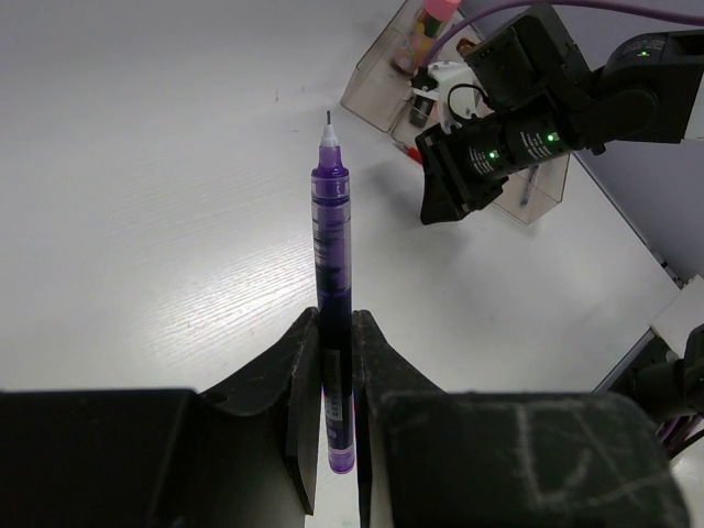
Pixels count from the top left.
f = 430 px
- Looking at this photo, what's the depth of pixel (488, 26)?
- 31.9 in
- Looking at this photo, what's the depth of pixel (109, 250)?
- 14.9 in
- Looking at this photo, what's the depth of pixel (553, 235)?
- 24.2 in
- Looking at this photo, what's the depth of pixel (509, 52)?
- 13.1 in
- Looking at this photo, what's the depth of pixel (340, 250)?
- 4.3 in
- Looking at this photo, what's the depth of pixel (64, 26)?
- 18.0 in
